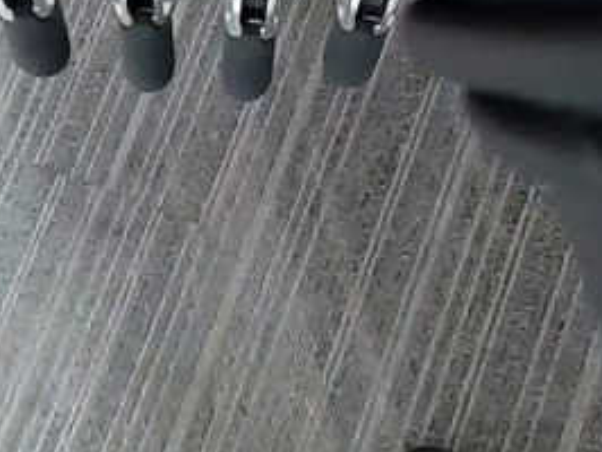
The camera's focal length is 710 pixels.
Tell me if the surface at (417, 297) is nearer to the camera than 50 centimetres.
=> No
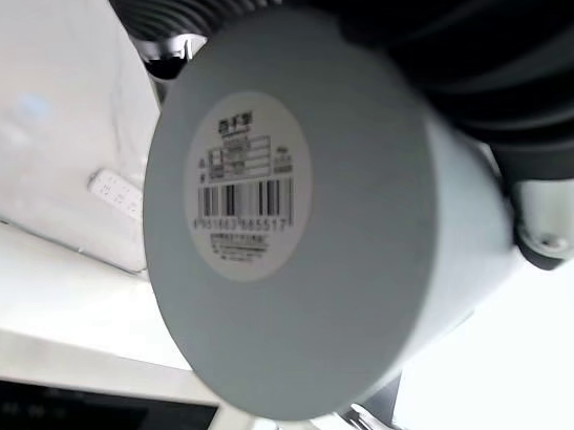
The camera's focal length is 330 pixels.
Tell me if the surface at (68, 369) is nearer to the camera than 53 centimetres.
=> Yes
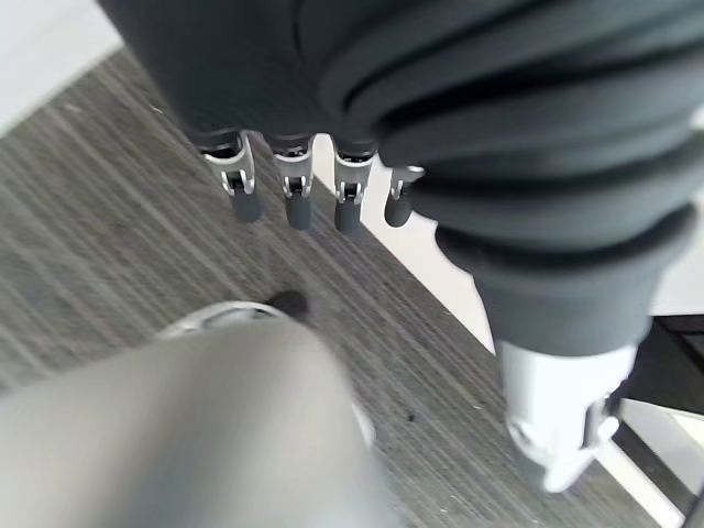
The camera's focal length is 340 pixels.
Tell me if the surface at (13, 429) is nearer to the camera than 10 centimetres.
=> No
